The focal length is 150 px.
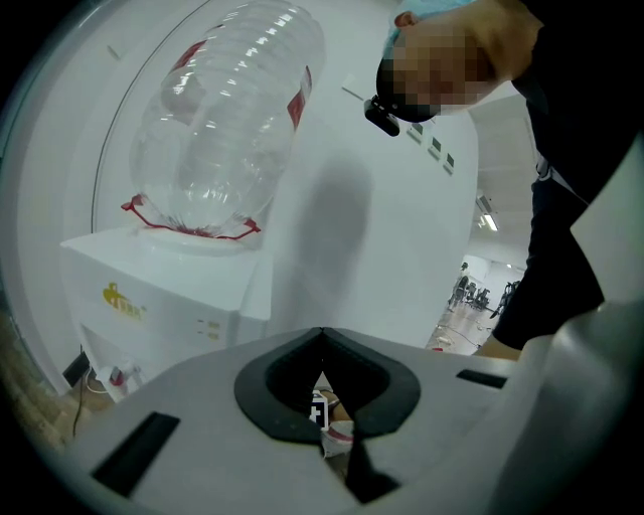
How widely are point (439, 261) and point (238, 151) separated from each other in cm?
85.3

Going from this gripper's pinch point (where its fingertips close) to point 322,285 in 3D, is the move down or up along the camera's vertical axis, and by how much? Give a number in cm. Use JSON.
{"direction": "down", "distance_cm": 3.5}

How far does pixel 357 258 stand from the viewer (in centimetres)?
46.9

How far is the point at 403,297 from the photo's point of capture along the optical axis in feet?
1.883

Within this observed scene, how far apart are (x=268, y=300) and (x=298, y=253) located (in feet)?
0.854

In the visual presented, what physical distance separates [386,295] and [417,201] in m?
0.375

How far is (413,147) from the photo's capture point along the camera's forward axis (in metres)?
0.453

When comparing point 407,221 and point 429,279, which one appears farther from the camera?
point 429,279

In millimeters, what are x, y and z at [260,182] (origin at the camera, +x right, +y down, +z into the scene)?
(-145, -173, 323)

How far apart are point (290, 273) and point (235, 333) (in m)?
0.302

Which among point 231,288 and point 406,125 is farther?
point 406,125

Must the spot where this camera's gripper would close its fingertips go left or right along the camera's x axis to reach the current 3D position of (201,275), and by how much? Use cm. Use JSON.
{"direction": "left", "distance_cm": 13.0}

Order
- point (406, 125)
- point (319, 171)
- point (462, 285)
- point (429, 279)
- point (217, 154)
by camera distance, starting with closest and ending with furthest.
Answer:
point (217, 154), point (319, 171), point (406, 125), point (429, 279), point (462, 285)

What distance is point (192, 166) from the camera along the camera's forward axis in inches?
9.63

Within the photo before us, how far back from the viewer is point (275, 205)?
1.200ft

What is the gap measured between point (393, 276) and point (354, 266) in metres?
0.181

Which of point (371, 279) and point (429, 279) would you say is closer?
point (371, 279)

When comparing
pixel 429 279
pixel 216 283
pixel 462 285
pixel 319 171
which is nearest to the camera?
pixel 216 283

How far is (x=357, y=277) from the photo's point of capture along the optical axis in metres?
0.483

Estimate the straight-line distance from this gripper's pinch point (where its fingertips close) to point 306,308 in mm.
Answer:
363

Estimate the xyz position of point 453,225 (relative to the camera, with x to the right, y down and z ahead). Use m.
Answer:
(0.650, -0.149, 0.608)

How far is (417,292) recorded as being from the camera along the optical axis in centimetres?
59.8

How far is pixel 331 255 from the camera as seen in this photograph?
0.440 m

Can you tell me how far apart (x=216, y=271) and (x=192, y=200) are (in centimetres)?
22.7

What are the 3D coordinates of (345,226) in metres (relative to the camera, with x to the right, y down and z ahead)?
(0.069, -0.085, 0.435)

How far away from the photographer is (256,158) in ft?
0.988

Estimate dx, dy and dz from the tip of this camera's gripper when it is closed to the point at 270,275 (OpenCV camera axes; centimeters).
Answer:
(-8.6, -2.4, 11.2)
